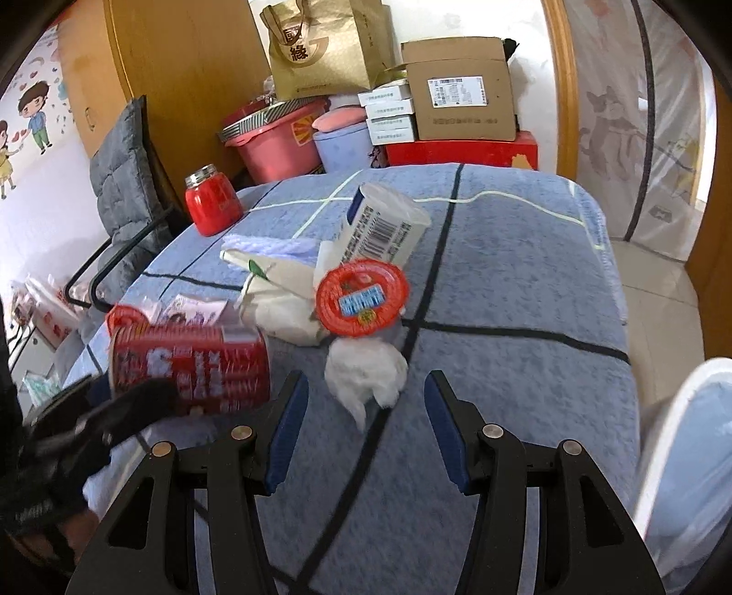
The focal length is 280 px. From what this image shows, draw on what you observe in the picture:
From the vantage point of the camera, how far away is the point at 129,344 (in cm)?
9.5

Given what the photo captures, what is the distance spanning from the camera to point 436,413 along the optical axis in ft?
0.32

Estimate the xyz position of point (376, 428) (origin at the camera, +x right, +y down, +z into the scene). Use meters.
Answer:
(0.006, 0.061, 0.133)

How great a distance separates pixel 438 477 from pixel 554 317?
115 mm

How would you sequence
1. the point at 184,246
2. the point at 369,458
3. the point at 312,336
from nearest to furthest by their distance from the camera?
1. the point at 369,458
2. the point at 312,336
3. the point at 184,246

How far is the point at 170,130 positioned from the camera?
0.52 m

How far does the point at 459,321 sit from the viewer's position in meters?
0.17

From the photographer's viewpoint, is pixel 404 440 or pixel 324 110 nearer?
pixel 404 440

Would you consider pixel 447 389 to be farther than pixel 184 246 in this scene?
No

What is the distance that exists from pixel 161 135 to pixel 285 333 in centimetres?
75.9

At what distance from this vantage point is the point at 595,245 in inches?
7.64

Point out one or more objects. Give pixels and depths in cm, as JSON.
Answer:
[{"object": "crumpled white tissue", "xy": [366, 371], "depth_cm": 12.7}]

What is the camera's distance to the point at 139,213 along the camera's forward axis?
0.44 meters

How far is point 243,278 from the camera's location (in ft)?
0.85

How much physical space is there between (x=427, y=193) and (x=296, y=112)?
0.63m

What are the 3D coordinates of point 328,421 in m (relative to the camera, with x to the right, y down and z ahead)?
(-0.019, 0.061, 0.142)

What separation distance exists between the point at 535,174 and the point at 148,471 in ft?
1.38

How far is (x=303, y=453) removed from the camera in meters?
0.13
